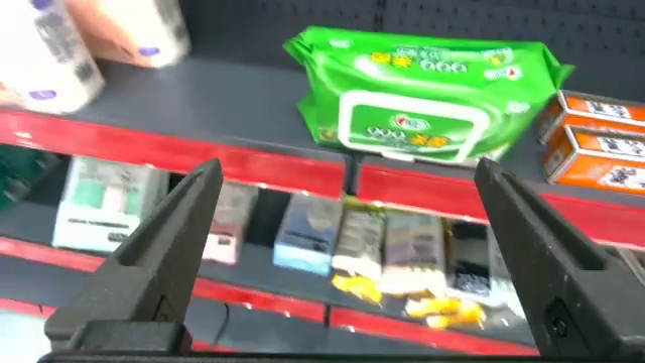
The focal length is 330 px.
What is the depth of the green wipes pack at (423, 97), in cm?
24.9
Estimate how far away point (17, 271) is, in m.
0.988
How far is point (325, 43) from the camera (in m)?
0.275
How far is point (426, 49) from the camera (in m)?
0.274
